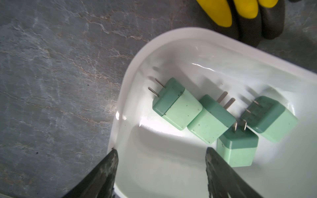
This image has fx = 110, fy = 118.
Distance from the fingertips to the white tub at (137, 56): 80 mm.
